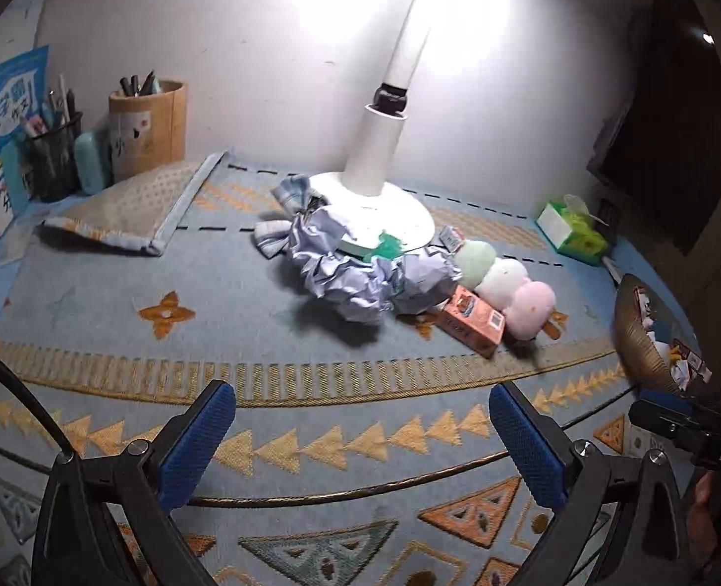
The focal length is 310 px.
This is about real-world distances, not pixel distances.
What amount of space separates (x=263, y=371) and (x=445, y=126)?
1.264 ft

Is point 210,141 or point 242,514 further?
point 210,141

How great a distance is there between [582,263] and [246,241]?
56.4 centimetres

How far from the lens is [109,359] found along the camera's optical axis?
0.485 feet

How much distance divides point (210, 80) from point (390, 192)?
267 mm

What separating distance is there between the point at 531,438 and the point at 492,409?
3.1cm

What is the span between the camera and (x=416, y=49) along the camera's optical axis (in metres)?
0.228

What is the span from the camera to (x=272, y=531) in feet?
0.384

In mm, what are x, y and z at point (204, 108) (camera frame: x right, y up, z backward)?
(-188, 223, -283)

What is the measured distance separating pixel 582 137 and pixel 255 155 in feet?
1.814

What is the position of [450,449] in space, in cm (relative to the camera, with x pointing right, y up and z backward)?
(5.9, -10.3, -17.6)

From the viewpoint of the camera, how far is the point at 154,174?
23.8 centimetres

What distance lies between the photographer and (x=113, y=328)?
163 mm

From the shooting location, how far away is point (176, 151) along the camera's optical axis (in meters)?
0.261

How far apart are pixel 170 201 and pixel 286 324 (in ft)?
0.582

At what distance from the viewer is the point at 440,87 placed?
1.069 feet

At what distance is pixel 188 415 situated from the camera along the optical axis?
0.078m

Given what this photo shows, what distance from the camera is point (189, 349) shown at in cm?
17.6

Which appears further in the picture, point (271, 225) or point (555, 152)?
point (555, 152)

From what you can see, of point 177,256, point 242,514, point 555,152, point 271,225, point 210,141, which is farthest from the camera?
point 555,152

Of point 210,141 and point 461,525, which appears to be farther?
point 210,141

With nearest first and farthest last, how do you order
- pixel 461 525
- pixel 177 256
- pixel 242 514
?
pixel 242 514, pixel 461 525, pixel 177 256

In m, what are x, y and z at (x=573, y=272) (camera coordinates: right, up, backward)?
(0.356, 0.034, -0.421)
